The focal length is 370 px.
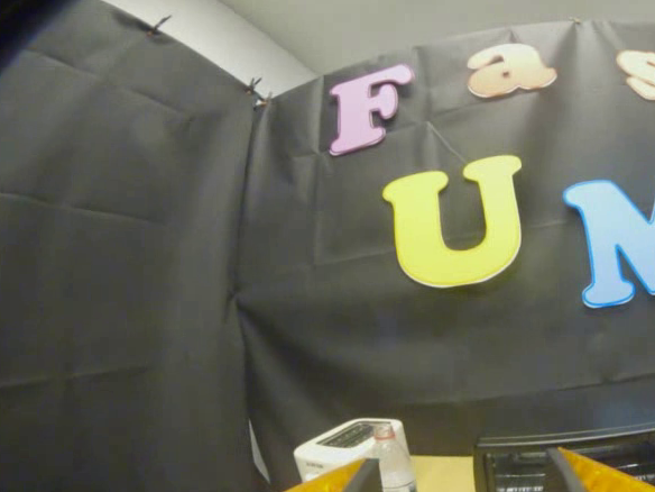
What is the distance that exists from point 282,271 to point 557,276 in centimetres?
75.7

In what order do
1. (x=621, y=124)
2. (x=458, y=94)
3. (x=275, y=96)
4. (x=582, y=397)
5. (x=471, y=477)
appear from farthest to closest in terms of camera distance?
(x=275, y=96) → (x=458, y=94) → (x=621, y=124) → (x=471, y=477) → (x=582, y=397)

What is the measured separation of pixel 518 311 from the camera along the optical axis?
0.691 meters

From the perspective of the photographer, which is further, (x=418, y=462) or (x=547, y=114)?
(x=547, y=114)

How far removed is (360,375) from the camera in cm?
86.8

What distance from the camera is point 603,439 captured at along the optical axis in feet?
0.880

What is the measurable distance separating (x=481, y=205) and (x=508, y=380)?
482 mm

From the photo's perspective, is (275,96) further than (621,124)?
Yes

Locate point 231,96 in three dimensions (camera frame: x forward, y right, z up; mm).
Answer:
(1446, -477, 747)

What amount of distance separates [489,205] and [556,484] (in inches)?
31.29

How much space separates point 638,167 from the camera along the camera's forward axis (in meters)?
0.604

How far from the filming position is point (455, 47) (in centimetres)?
109.1

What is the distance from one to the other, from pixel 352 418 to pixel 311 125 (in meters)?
1.126

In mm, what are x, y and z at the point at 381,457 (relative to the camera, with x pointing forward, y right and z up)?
(438, 57, -347)

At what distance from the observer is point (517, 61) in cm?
90.7

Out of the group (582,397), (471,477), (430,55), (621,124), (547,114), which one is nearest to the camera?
(582,397)

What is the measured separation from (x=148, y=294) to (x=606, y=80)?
1.440 meters

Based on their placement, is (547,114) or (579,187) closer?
(579,187)

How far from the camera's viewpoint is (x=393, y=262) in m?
0.894

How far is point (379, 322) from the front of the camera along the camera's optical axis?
872 millimetres

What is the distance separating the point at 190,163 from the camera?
114.8 cm

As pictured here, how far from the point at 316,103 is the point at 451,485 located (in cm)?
146.4

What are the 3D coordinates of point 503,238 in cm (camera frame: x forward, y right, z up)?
(74.3, 39.3, 2.7)
